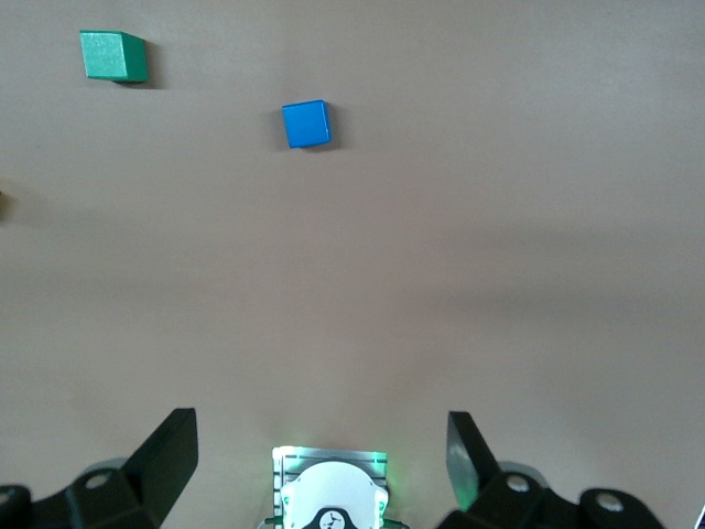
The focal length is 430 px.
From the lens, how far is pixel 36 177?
582 mm

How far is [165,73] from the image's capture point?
0.536 meters

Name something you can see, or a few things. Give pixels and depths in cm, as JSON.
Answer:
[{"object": "blue cube", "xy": [306, 122], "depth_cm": 51.2}]

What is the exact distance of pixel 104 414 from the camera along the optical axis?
0.710m

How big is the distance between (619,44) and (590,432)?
58.4 centimetres

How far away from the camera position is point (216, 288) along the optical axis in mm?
631

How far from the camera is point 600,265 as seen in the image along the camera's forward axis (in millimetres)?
609

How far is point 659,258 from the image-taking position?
0.604 meters

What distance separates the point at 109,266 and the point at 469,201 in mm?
527

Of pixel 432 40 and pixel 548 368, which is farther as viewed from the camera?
pixel 548 368

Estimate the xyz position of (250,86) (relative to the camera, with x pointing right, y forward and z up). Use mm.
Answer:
(-133, 539, 229)

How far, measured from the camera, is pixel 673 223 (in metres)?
0.587

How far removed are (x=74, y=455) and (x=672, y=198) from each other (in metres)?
1.030

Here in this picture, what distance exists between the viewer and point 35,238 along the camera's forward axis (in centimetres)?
61.1

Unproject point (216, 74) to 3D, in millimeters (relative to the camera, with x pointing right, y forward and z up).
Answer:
(-176, 536, 243)

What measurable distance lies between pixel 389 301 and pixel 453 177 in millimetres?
198

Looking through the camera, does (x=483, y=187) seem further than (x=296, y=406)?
No

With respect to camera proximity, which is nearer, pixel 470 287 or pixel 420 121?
pixel 420 121
